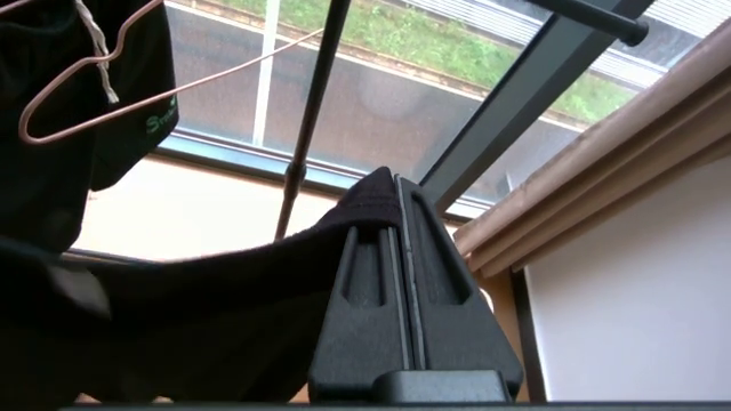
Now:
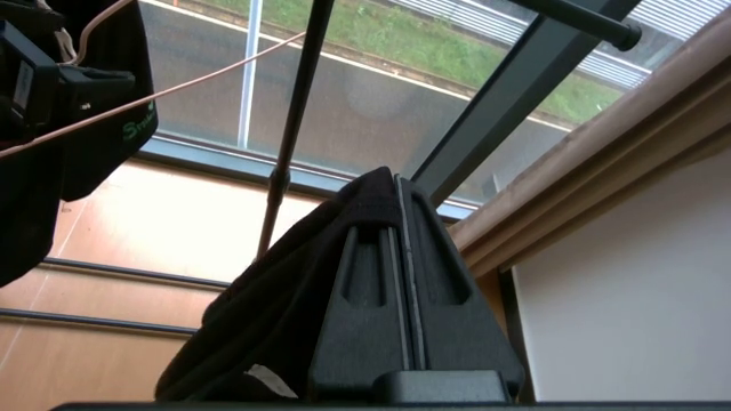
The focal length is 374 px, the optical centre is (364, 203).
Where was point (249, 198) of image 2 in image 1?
[264, 193]
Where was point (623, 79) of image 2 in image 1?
[642, 79]
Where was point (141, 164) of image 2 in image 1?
[161, 160]
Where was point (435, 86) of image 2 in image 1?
[449, 86]
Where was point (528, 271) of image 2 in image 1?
[540, 271]
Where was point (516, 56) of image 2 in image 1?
[529, 56]
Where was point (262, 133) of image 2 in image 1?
[277, 130]
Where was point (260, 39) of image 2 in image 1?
[277, 39]
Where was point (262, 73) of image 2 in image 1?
[278, 72]
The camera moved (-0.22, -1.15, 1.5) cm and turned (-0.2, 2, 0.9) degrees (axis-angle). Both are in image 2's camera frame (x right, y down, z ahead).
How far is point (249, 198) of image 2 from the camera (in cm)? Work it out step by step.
Match in image 1: (264, 193)
Lens distortion: small
With the camera's turn undone = (264, 193) rotated by (0.2, -2, -0.9) degrees = (250, 193)
Parallax in y = 193 - 198 = -5 px, too small to triangulate
Depth by eye ~ 133.5 cm
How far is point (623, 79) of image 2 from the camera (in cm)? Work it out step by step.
Match in image 1: (642, 79)
Lens distortion: small
With the camera's turn undone = (642, 79) rotated by (0.2, -2, -0.9) degrees = (621, 76)
Parallax in y = 76 - 79 = -3 px, too small to triangulate
Depth by eye ~ 89.3 cm
